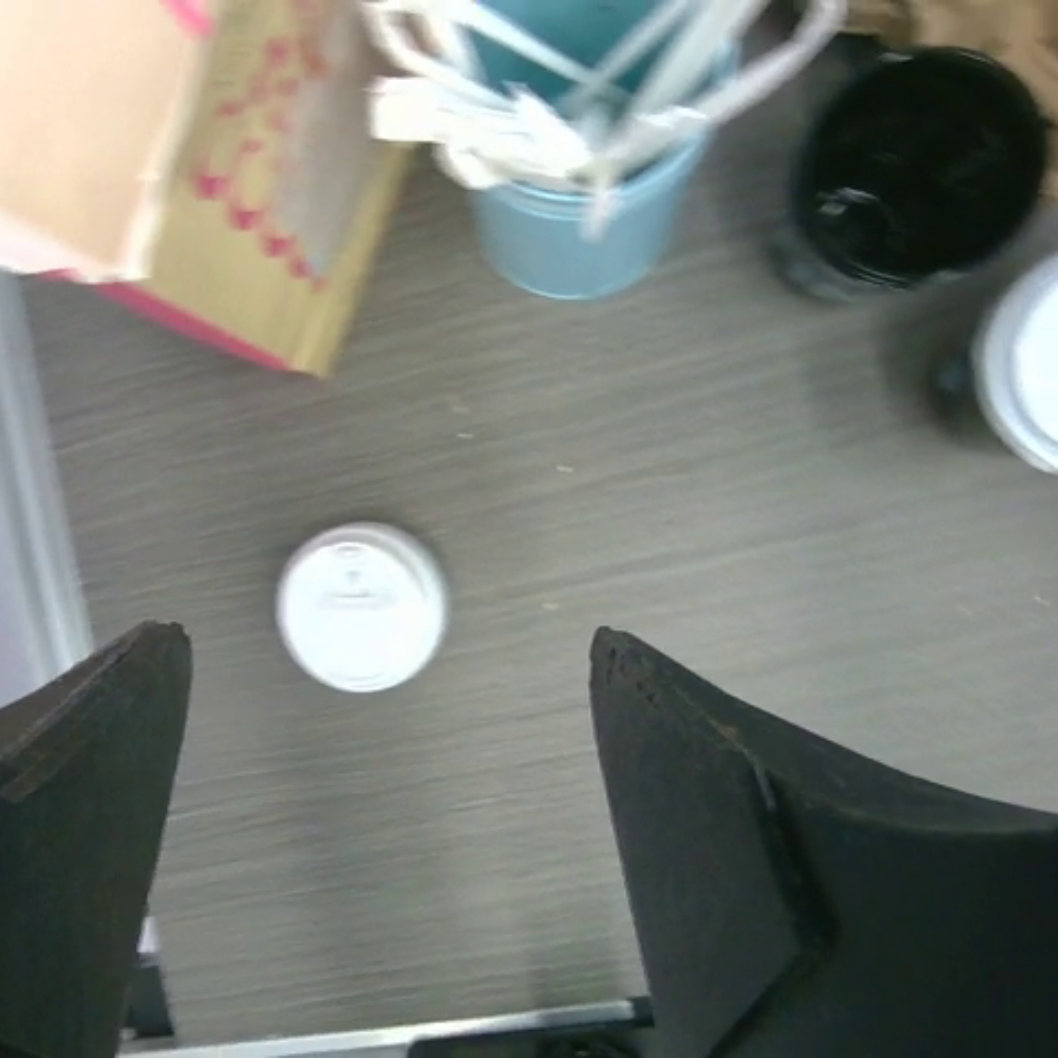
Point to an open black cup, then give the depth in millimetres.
(913,166), 385 mm
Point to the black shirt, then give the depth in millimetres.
Not in view
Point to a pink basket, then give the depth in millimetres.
Can't see any pink basket
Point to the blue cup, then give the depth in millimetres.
(576,208), 317 mm
